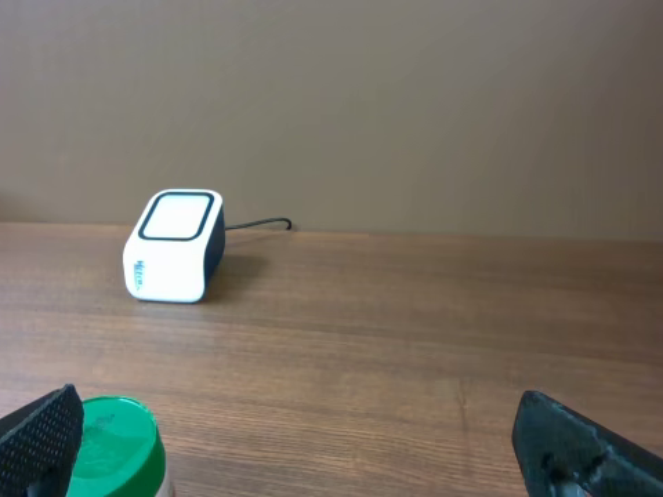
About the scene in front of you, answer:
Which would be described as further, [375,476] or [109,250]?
[109,250]

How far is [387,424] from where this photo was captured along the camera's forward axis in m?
0.331

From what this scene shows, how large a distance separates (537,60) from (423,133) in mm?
146

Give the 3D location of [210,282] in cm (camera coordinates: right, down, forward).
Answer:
(-14.0, 3.9, 51.1)

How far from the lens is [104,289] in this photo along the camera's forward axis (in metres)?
0.496

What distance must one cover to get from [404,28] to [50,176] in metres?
0.537

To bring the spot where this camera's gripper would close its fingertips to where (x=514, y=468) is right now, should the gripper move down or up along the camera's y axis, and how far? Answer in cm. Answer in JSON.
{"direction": "down", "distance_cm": 10.9}

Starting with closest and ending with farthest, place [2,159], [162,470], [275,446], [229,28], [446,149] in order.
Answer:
1. [162,470]
2. [275,446]
3. [229,28]
4. [446,149]
5. [2,159]

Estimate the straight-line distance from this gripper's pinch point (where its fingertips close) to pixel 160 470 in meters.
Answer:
0.157

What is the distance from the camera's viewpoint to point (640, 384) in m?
0.373

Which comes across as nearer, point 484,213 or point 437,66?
point 437,66

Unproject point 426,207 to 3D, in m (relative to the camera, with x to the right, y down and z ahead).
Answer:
(0.127, -0.055, 0.616)

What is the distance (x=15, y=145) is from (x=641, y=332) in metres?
0.807

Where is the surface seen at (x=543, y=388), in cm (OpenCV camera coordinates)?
(16.8, 11.1, 36.7)

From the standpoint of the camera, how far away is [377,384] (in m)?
0.367

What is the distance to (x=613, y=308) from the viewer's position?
18.53 inches

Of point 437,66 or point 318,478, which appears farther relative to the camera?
point 437,66

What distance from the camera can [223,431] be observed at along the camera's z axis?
32.1 cm

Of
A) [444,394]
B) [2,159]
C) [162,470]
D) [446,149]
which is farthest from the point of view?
[2,159]

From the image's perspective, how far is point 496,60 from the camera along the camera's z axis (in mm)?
527

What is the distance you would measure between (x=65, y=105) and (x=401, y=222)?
0.492m

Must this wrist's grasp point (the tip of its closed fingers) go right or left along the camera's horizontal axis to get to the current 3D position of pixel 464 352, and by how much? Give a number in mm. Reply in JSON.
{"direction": "right", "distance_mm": 125}

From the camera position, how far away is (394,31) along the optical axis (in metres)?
0.521

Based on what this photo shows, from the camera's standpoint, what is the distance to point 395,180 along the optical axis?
1.973ft

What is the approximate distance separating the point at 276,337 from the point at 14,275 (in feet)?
1.167

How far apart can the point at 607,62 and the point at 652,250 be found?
0.790ft

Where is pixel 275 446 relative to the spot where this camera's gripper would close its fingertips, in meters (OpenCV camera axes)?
(-0.032, 0.104, 0.215)
